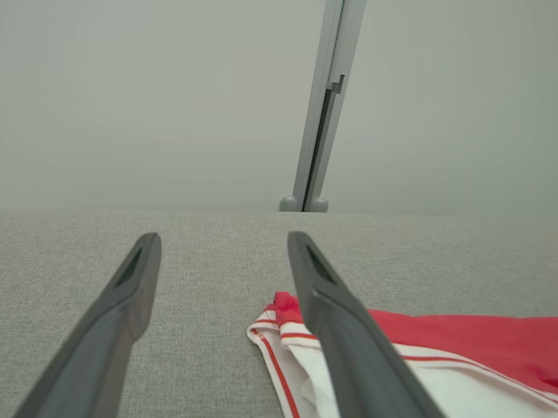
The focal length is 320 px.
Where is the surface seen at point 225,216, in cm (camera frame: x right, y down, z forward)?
(-6.5, 0.9, 38.6)

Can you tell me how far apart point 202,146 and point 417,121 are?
1.502ft

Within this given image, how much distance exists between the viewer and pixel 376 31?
624 millimetres

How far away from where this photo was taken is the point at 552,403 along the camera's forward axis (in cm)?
19.4

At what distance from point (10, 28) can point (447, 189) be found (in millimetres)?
975

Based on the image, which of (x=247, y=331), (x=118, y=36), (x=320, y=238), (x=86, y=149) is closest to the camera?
(x=247, y=331)

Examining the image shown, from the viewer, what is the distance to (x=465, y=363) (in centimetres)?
20.9

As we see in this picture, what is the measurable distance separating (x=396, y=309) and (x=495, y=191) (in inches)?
28.85

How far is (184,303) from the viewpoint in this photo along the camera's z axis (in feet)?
0.777

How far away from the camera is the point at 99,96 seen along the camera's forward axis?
0.580 metres

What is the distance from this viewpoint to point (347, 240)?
36.3cm

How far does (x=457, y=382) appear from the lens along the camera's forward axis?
20.0cm

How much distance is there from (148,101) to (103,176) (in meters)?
0.197

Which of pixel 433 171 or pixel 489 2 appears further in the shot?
pixel 433 171

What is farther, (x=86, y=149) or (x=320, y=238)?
(x=86, y=149)

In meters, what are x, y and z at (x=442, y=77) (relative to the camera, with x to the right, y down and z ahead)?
(0.325, -0.265, 0.687)

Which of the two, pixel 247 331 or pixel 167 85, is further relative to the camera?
pixel 167 85

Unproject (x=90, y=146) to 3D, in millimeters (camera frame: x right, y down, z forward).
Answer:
(-391, -133, 619)

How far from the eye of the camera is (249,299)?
251 mm

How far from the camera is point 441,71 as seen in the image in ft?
2.230

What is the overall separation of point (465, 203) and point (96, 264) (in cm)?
85.6

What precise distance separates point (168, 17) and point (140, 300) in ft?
2.031

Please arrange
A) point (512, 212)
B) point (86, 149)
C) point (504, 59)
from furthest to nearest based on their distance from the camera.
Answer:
point (512, 212)
point (504, 59)
point (86, 149)
